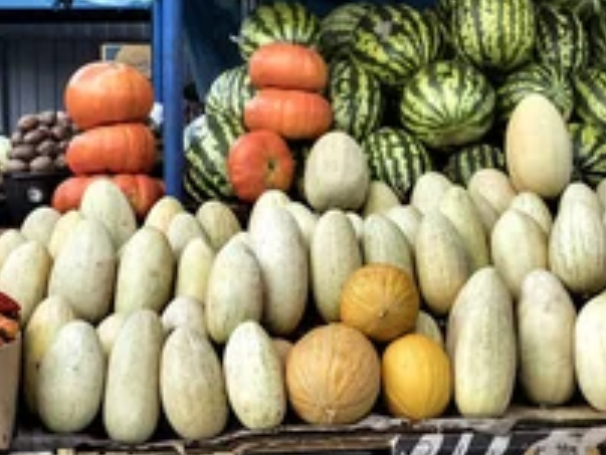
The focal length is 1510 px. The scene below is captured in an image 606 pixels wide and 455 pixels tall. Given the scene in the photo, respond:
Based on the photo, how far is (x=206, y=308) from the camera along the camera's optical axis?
574 cm

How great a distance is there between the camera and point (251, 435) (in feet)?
17.5

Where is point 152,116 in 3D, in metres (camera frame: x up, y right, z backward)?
(0.57, -0.78, -7.89)

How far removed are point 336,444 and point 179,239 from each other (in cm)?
131

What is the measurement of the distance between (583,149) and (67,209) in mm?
2454

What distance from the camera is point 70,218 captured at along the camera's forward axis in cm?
639

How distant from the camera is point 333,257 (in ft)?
19.1

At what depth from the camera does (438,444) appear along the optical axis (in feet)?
17.4

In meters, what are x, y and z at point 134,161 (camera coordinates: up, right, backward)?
(0.32, -0.82, -7.42)

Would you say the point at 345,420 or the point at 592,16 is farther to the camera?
the point at 592,16

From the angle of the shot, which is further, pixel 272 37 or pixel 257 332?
pixel 272 37

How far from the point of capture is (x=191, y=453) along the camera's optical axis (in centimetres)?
524

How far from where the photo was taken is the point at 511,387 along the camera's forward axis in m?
5.50

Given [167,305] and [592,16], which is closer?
[167,305]

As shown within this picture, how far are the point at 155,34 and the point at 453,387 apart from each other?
308 cm

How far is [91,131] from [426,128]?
1673mm

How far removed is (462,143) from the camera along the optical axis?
24.0 feet

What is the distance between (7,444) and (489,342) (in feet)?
5.74

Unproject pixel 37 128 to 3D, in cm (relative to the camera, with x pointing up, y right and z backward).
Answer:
(67, -181, -1045)

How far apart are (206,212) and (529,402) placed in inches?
65.4

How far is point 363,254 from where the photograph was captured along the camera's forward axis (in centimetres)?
594
